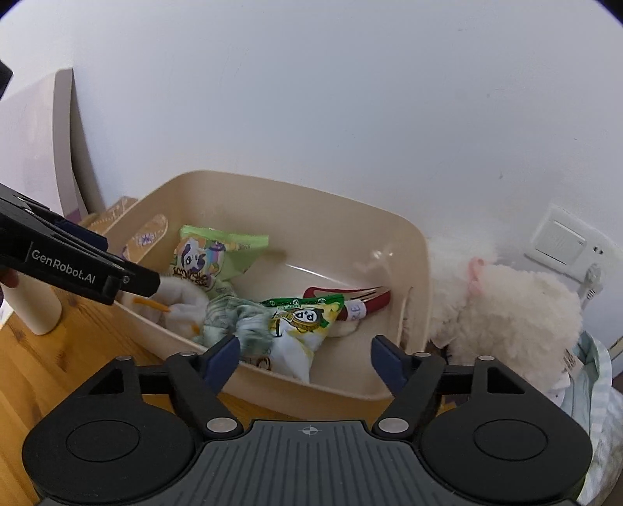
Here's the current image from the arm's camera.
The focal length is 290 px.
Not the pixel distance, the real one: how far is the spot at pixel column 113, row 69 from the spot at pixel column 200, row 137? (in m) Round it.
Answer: Around 0.22 m.
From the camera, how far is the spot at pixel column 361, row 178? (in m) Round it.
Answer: Around 0.33 m.
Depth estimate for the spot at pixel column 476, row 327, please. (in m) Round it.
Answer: Around 0.25 m.
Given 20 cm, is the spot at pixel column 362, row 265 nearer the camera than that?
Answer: No.
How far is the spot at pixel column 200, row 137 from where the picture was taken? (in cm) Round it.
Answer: Around 35 cm.
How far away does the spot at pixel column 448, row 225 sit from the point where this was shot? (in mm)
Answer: Around 356 mm.
